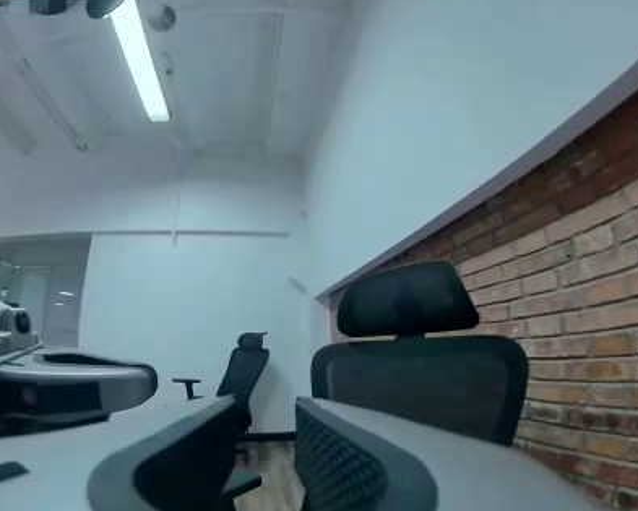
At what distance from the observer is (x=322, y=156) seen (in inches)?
86.82

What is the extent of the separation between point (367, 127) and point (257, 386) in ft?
7.560

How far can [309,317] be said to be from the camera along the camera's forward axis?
2.367 metres

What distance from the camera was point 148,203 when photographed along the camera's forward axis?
2.315 metres

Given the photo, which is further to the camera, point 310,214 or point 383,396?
point 310,214

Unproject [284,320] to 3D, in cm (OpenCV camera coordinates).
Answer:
(-33.2, 65.5, 239.9)

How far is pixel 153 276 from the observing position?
6.978 ft

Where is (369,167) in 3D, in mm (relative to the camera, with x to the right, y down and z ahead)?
(288, -488, 1372)

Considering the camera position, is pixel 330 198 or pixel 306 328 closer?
pixel 330 198

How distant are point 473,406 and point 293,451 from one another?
2063 millimetres

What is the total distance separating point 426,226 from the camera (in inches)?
37.37

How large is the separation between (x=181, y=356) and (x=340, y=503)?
2490 millimetres

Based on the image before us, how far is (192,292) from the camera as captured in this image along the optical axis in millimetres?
2206

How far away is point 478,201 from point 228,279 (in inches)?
86.02

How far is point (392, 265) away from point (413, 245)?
0.206 meters

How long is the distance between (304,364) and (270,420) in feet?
2.171

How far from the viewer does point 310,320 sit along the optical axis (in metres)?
2.359

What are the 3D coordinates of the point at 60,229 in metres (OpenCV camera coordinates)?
(-2.955, -0.398, 1.895)

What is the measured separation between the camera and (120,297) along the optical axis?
195.2 cm

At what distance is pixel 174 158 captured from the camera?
8.430 feet

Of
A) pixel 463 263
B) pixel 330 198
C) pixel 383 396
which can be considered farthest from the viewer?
pixel 330 198

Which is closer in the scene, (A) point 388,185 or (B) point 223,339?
(A) point 388,185

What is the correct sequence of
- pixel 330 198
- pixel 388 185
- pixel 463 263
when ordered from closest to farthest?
pixel 463 263 → pixel 388 185 → pixel 330 198
